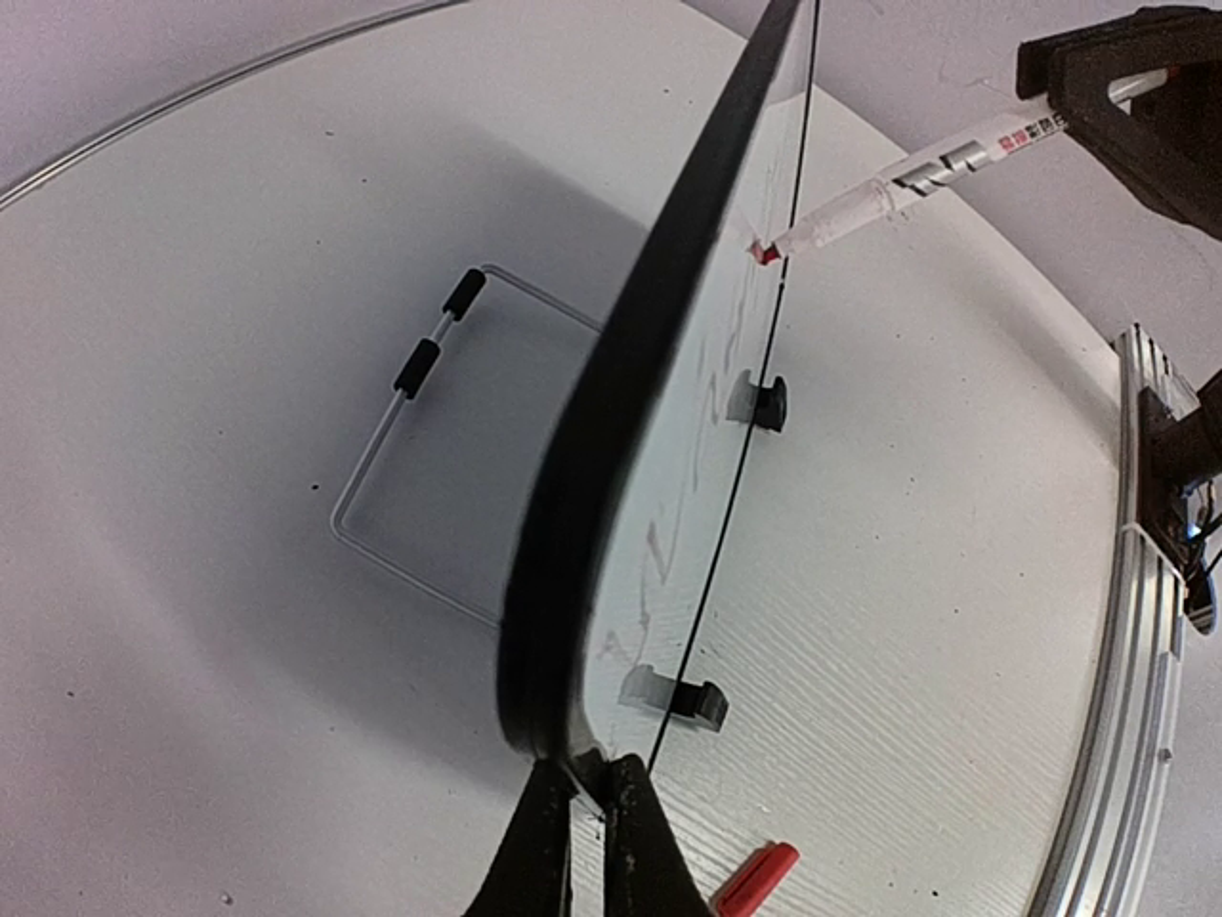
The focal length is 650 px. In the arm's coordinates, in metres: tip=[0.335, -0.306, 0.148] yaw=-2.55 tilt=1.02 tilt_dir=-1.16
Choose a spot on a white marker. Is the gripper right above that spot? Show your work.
White marker: at (919, 176)
Spot straight below the gripper: (484, 788)
Gap right in the picture: about 0.064 m
Gap up in the picture: about 0.116 m
Picture right, in the arm's axes = (cos(yaw), sin(yaw)) = (cos(-2.55), sin(-2.55)) = (-0.830, -0.558)
Picture up, in the arm's axes = (-sin(yaw), cos(yaw)) = (0.558, -0.830)
Move = gap right * picture right + gap up * picture up = 0.064 * (-0.830, -0.558) + 0.116 * (0.558, -0.830) = (0.012, -0.132) m
New position = tip + move = (0.335, -0.306) + (0.012, -0.132) = (0.347, -0.438) m
Distance to move = sqrt(0.012^2 + (-0.132)^2) = 0.133 m
Lined up (within 0.02 m)? 0.133 >= 0.02, so no
